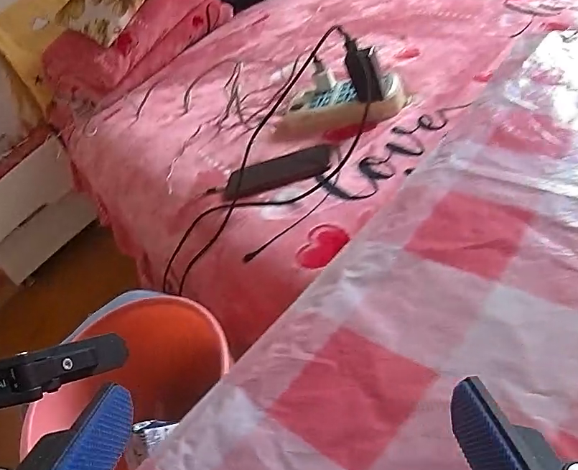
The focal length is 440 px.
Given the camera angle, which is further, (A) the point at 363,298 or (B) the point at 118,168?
(B) the point at 118,168

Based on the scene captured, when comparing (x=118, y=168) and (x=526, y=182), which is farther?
(x=118, y=168)

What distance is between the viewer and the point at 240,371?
215 millimetres

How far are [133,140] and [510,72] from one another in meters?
0.773

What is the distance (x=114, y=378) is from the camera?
41.8 cm

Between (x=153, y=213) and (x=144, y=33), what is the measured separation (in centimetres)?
99.3

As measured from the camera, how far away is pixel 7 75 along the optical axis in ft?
5.165

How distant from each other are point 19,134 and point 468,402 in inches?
82.67

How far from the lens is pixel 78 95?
4.716ft

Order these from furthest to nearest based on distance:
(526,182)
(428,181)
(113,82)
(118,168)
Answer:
(113,82)
(118,168)
(428,181)
(526,182)

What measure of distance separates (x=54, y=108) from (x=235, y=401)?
1784 mm

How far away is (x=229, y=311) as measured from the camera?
43.9cm

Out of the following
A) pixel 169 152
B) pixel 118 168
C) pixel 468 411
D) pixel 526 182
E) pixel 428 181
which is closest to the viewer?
pixel 468 411

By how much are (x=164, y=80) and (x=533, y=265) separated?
1267mm

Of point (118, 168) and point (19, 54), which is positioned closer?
point (118, 168)

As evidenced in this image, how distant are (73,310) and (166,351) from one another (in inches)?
45.68

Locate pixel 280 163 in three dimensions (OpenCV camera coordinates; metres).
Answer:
(-0.011, -0.092, 0.564)

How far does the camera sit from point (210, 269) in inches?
19.03

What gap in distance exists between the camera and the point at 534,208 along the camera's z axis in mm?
219

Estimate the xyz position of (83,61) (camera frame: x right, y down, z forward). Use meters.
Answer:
(-0.722, -0.623, 1.360)

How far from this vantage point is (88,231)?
1741 mm

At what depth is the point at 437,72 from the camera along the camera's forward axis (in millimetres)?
619

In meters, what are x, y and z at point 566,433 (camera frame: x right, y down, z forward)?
(0.104, 0.072, 0.128)
